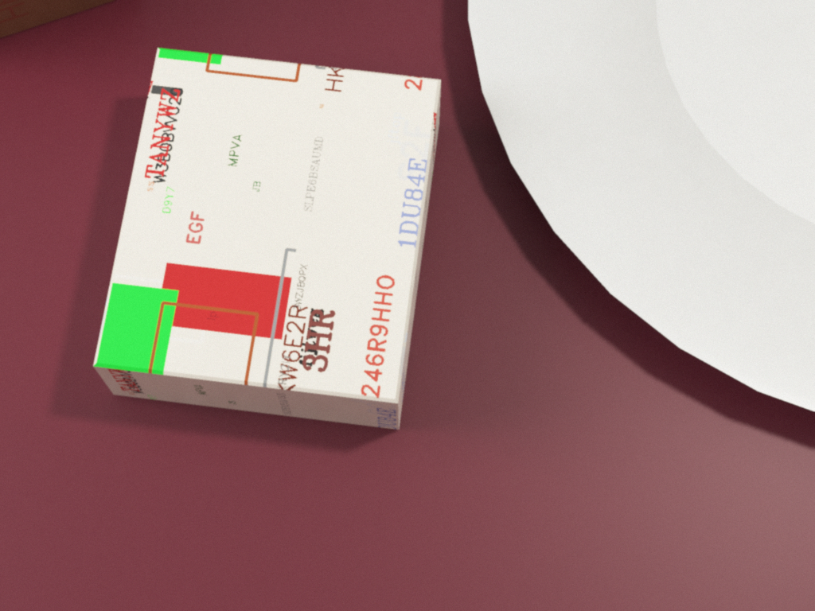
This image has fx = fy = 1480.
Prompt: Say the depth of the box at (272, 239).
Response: 0.376 m.

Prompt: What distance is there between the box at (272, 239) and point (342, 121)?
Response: 0.037 m.

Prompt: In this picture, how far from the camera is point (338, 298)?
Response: 0.370 m.

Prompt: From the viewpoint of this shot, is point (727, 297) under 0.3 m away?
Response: No.

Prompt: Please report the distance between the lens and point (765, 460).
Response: 0.386 m.

